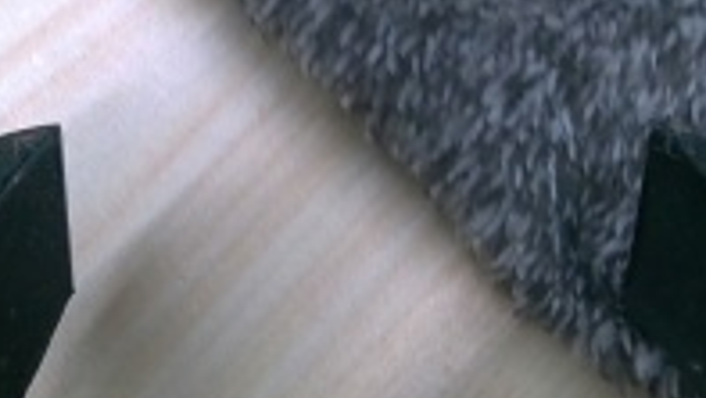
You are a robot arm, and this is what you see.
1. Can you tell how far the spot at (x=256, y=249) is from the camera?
I'd estimate 0.115 m.
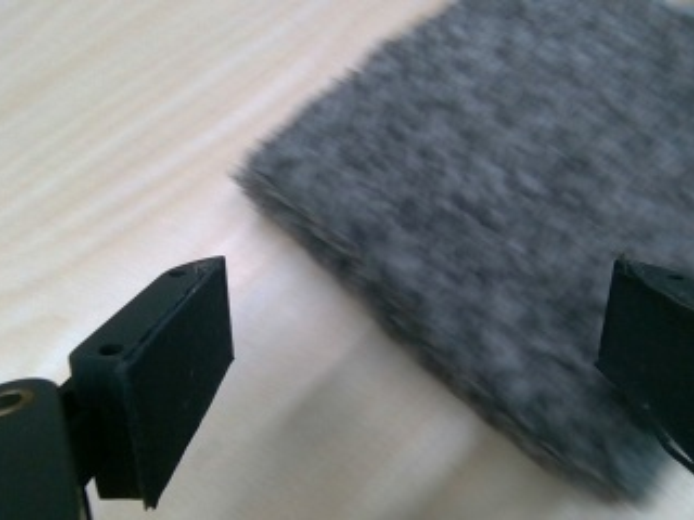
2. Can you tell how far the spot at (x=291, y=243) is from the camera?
I'd estimate 0.145 m.
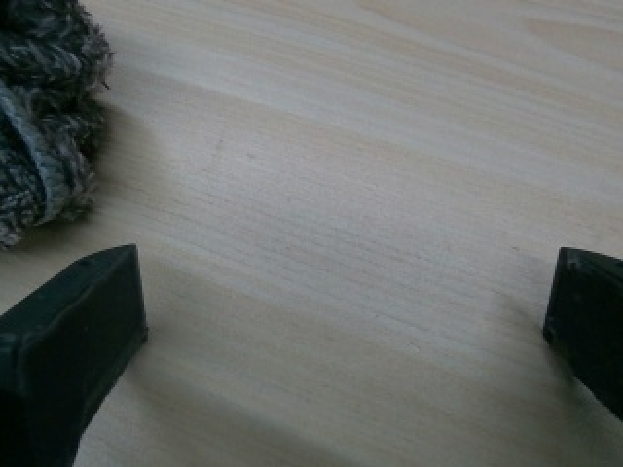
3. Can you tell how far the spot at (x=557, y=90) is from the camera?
I'd estimate 0.133 m.
